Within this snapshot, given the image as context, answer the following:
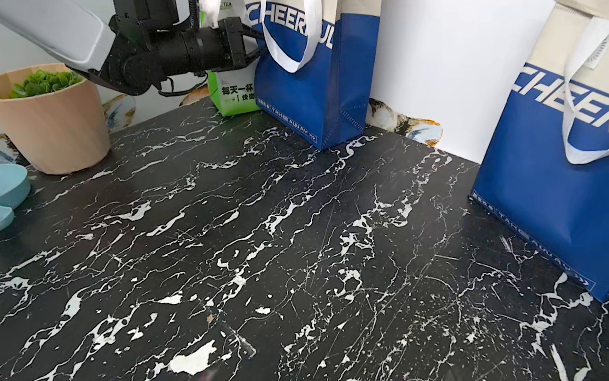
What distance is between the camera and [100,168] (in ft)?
1.833

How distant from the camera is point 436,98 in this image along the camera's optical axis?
1.871 ft

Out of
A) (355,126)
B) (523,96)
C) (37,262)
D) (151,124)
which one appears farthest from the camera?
(151,124)

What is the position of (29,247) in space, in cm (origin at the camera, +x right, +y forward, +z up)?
(-32.6, 43.1, -6.4)

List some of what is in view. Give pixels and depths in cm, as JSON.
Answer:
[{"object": "peach plant pot", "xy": [46, 122], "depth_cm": 48.8}]

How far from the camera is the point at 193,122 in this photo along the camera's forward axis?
0.670m

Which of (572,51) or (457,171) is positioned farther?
(457,171)

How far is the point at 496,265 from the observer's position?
372mm

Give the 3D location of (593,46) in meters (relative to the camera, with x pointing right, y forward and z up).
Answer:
(0.286, 0.306, 0.133)

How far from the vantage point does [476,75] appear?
1.679 feet

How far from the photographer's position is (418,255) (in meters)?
0.388

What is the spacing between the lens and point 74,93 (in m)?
0.495

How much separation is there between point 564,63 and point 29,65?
30.16 inches

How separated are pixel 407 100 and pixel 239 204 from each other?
35.7 cm

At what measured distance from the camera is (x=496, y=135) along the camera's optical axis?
15.91 inches

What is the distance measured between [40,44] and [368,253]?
39.0 centimetres

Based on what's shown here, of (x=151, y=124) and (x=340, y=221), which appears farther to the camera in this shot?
(x=151, y=124)

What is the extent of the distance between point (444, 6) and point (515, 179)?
281mm
